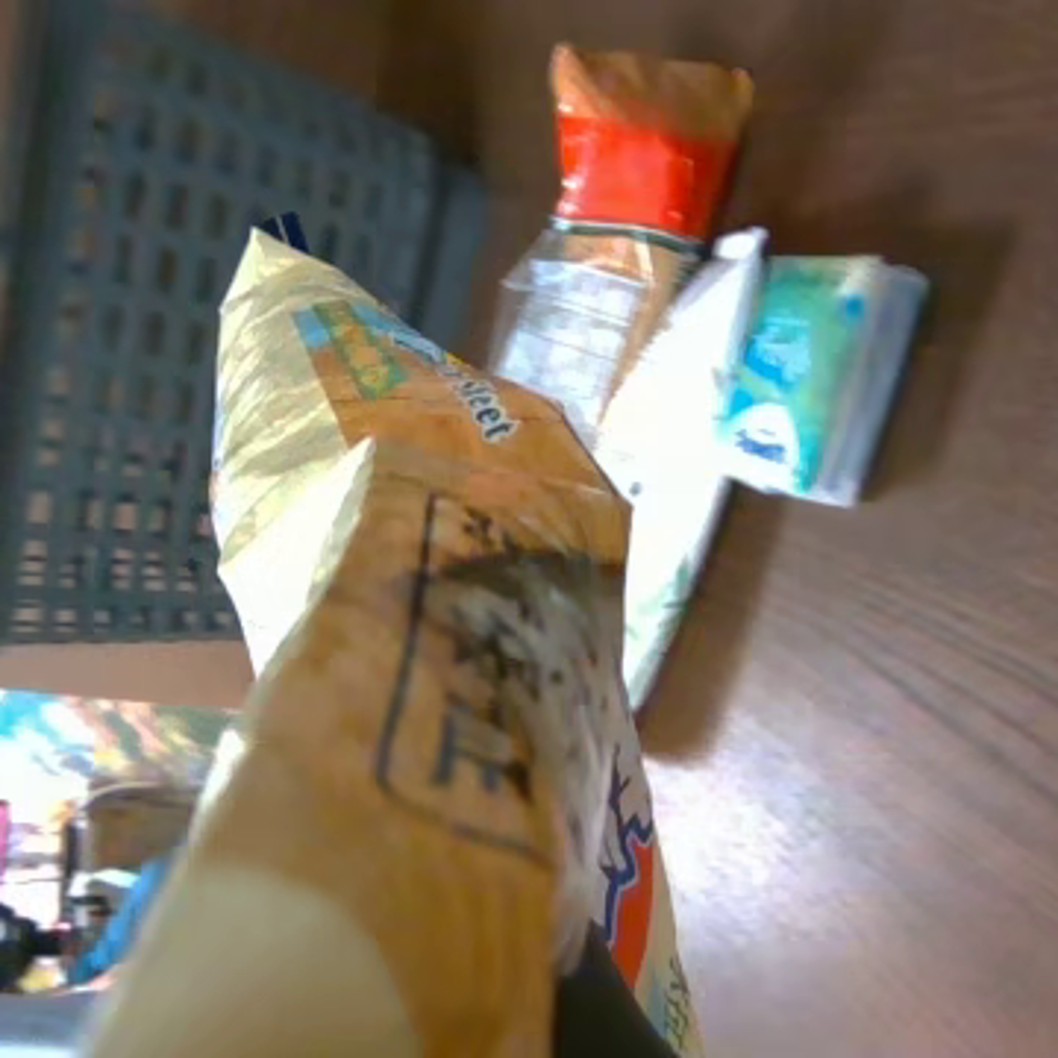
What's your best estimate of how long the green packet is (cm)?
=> 7.3
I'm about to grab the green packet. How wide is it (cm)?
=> 4.6
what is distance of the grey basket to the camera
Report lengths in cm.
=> 52.6
